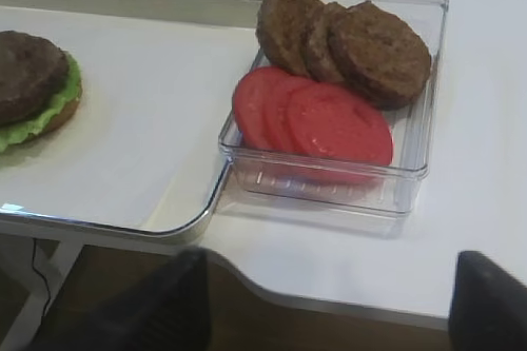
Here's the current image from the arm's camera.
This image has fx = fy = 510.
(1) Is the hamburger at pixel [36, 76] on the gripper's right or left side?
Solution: Going by the photo, left.
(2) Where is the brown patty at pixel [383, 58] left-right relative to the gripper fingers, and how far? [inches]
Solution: For the brown patty at pixel [383, 58]: 1.6 in right.
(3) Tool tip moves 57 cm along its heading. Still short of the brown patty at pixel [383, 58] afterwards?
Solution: No
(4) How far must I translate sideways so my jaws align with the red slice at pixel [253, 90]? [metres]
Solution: It comes to 0.052 m left.
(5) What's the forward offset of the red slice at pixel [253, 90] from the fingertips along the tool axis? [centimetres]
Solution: Something like 24.3 cm.
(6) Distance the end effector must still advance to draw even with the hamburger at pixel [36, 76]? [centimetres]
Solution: Estimated 28.0 cm.
